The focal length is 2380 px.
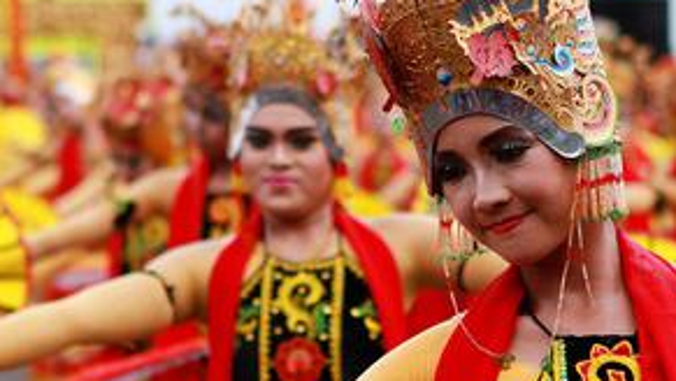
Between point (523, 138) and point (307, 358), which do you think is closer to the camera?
point (523, 138)

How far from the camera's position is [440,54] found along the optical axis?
3324mm

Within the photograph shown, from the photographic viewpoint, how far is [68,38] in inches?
1503

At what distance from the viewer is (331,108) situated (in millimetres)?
5713

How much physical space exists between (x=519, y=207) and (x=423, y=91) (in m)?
0.23

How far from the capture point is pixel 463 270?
497cm

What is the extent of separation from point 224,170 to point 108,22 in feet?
100

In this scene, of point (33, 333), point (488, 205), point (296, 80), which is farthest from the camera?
point (296, 80)

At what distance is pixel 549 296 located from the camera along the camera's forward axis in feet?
11.2

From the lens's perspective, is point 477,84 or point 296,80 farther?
point 296,80

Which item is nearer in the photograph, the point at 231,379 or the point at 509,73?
the point at 509,73

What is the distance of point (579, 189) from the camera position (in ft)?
10.9

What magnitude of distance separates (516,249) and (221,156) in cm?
427

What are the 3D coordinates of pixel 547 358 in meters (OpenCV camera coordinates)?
(0.30, 0.24, 3.36)

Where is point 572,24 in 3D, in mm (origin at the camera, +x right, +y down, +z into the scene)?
(332, -235, 3386)

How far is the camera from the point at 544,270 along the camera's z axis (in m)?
3.41

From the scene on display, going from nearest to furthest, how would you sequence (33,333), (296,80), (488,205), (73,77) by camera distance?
(488,205)
(33,333)
(296,80)
(73,77)

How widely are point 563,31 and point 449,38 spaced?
0.55ft

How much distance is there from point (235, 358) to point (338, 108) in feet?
2.53

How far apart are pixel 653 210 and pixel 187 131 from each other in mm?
4047

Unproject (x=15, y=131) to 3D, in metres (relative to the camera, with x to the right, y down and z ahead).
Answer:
(-2.86, -0.52, 21.08)

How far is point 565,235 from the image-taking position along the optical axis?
10.9ft

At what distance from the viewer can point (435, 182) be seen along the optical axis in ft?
11.0
